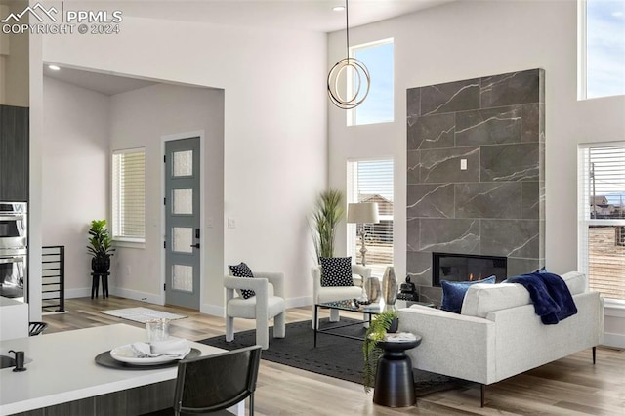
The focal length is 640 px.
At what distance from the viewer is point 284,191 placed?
8.26m

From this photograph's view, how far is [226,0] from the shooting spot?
6.53 meters

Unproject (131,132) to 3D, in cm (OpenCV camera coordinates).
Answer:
(-263, -110, 925)

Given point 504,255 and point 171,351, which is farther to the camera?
point 504,255

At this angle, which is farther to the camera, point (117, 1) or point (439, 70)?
point (439, 70)

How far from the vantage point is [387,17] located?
787 centimetres

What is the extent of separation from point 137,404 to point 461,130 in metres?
5.68

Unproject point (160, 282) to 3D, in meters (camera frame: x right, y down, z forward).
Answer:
(-2.08, 1.03, 8.73)

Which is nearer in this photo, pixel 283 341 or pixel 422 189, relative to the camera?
pixel 283 341

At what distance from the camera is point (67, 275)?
924 centimetres

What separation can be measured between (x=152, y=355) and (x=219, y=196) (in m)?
5.56

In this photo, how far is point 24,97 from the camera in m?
5.76

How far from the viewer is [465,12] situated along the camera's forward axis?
7207 millimetres

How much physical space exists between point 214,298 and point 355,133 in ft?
9.22

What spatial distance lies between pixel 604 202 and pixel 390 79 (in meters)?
3.06

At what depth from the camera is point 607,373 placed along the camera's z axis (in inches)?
203

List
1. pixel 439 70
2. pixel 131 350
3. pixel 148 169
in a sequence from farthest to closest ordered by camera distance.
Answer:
pixel 148 169, pixel 439 70, pixel 131 350

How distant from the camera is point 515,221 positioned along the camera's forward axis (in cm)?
669

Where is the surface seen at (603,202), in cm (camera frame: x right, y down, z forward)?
(285, -5, 625)

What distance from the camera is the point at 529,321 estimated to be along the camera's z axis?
459 centimetres

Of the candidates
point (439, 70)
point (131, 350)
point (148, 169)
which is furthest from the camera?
point (148, 169)

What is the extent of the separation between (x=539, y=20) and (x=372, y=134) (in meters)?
2.44

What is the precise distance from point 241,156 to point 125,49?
1.85 m
